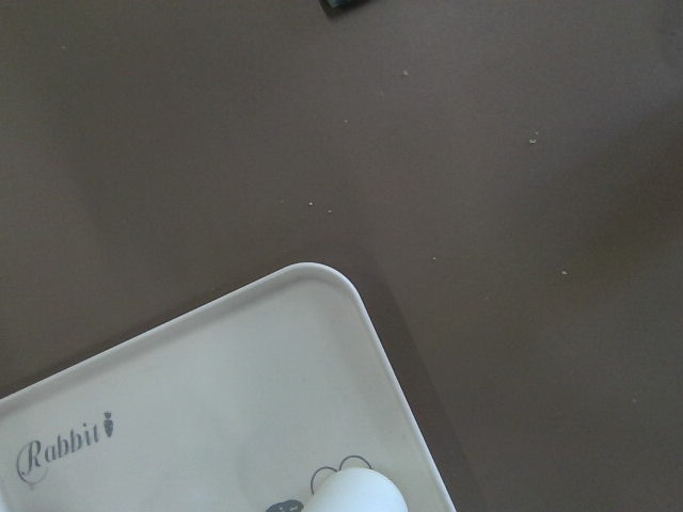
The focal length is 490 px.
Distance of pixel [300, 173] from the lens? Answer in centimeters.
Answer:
30.8 centimeters
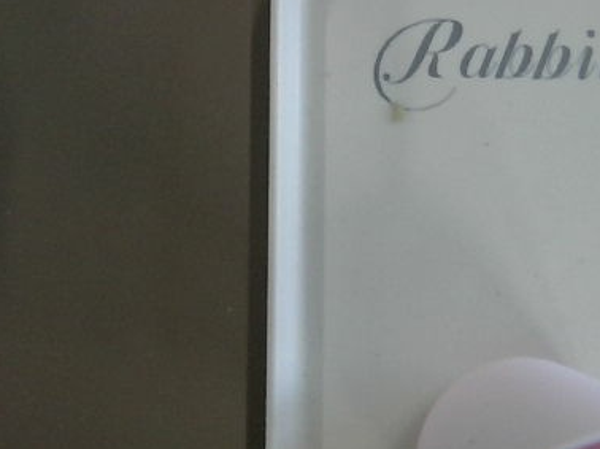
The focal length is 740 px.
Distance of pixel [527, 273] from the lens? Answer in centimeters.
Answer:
21.3 centimeters
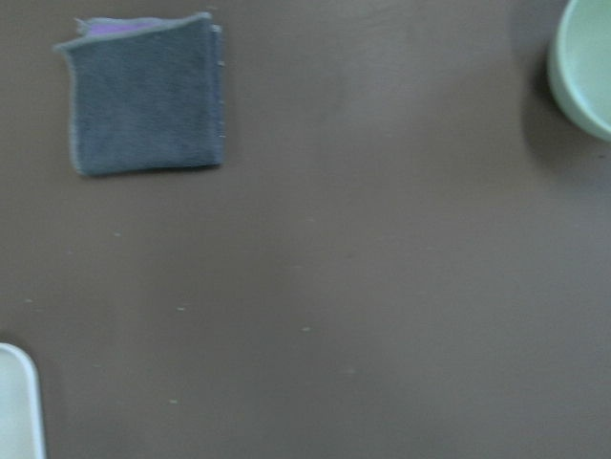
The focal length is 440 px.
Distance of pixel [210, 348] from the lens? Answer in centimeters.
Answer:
36.7 centimeters
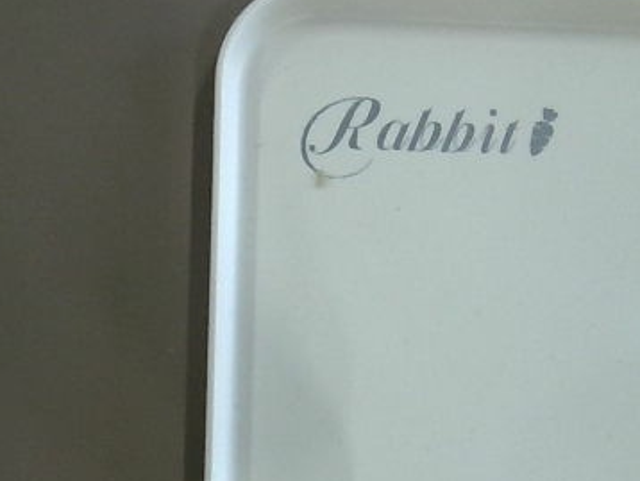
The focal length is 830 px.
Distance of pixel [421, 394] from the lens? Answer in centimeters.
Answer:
27.7 centimeters
